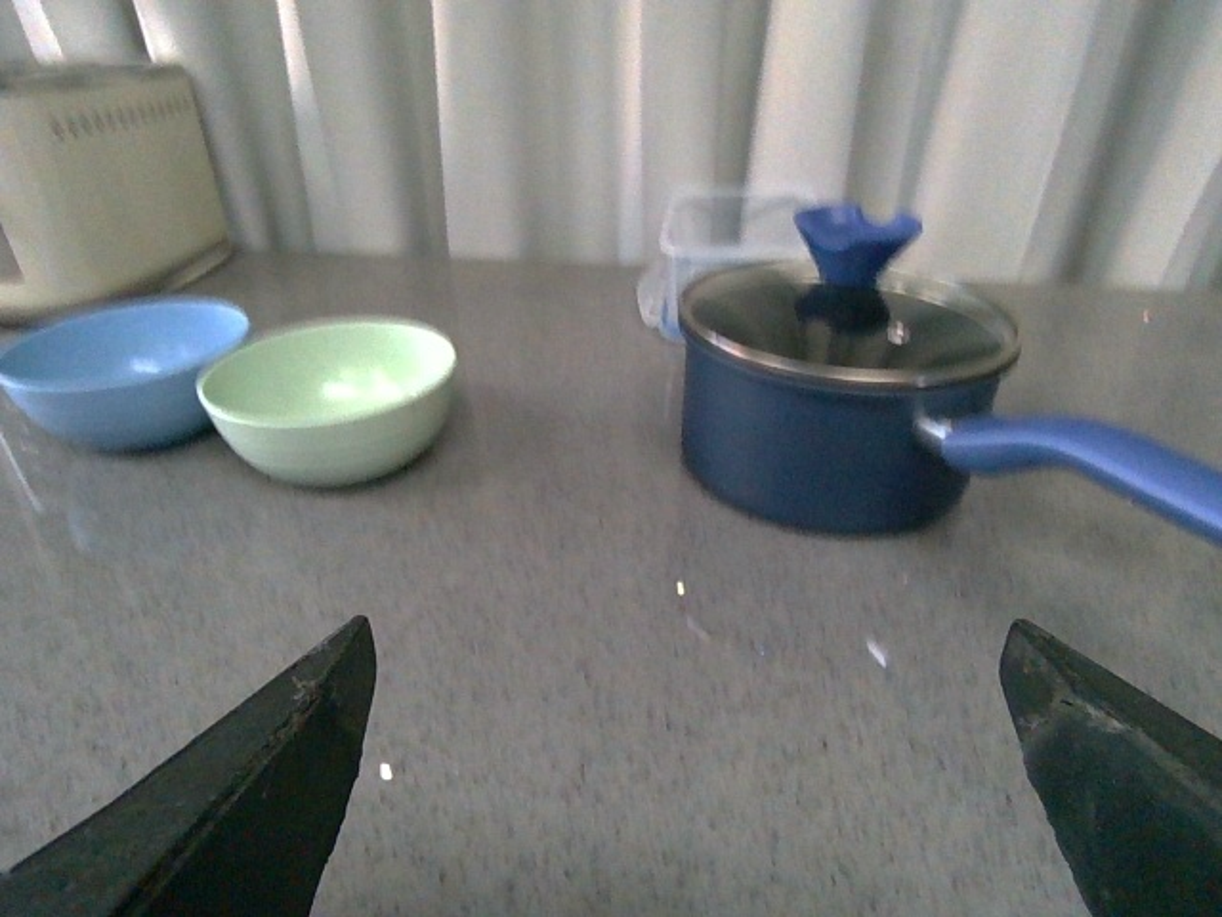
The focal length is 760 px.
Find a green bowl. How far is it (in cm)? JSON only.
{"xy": [325, 402], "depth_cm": 47.0}
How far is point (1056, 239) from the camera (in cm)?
72.3
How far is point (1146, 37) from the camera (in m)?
0.645
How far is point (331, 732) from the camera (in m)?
0.086
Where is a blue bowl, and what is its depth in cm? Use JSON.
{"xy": [96, 405], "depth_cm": 39.6}
